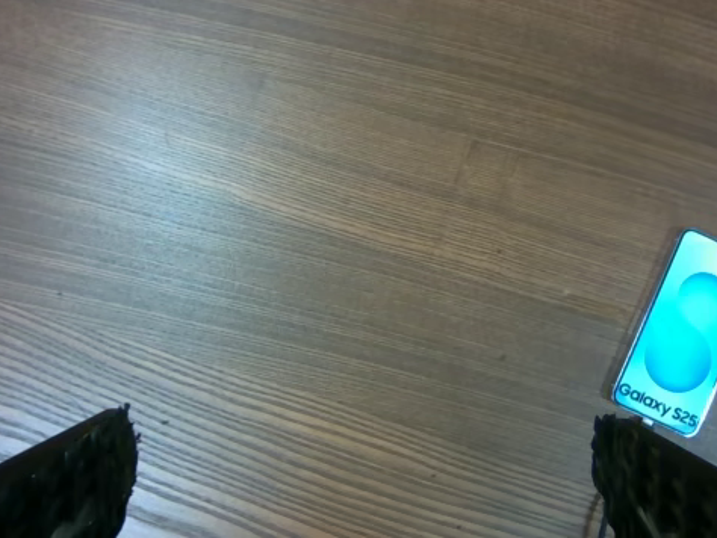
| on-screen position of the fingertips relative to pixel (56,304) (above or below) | Below |
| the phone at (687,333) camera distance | 14.6in |
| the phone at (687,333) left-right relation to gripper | Right |
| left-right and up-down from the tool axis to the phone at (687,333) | 9.4in to the right / 5.4in down |
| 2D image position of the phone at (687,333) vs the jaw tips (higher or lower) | Higher |
